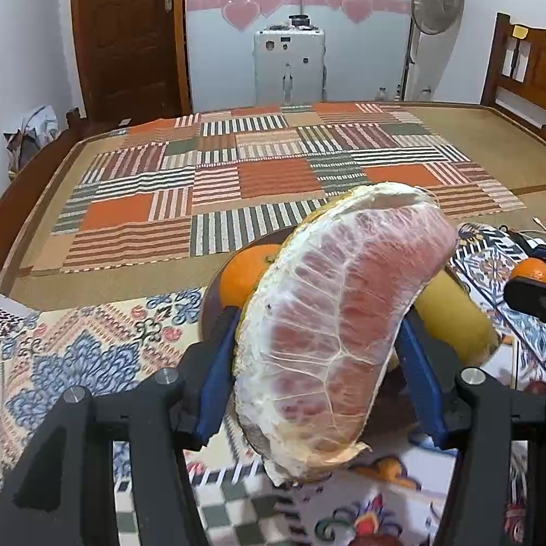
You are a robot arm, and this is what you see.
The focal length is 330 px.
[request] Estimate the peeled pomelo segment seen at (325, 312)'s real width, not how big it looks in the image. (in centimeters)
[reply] Roughly 4.9 centimeters.
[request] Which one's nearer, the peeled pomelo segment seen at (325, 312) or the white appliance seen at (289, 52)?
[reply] The peeled pomelo segment.
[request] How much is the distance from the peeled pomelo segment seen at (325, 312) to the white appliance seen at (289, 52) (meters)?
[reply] Roughly 1.644 meters.
